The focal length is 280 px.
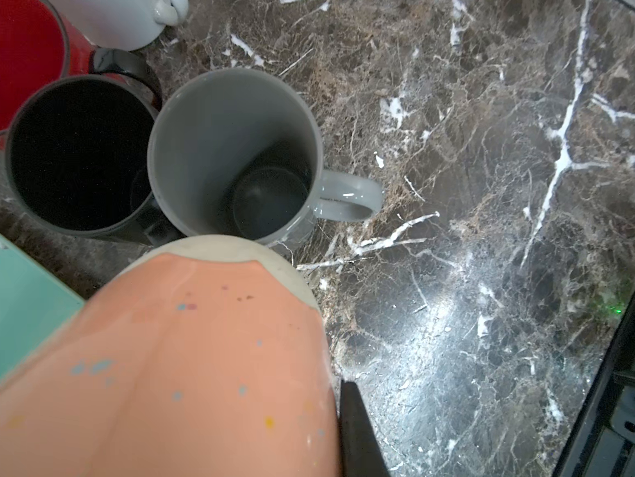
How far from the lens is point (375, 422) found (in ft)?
0.737

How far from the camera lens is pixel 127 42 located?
0.780 feet

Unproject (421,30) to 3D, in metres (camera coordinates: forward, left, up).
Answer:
(0.256, -0.097, 0.181)

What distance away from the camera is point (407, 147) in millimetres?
246

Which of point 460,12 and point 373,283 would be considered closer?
point 373,283

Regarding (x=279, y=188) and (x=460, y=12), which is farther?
(x=460, y=12)

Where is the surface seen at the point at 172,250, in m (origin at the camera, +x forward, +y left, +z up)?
(0.089, 0.046, -0.004)

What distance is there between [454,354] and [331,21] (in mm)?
299

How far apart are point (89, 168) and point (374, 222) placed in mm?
207

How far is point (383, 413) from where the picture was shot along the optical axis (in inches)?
8.86

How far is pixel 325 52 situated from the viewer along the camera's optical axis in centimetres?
25.3

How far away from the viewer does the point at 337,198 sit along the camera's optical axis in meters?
0.139

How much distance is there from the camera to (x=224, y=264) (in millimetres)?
84

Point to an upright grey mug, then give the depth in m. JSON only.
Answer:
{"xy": [225, 136], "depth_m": 0.171}

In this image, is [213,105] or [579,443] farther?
[579,443]

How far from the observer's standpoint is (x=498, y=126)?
24.8cm

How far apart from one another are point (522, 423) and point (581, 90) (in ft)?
0.945

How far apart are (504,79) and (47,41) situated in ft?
1.190
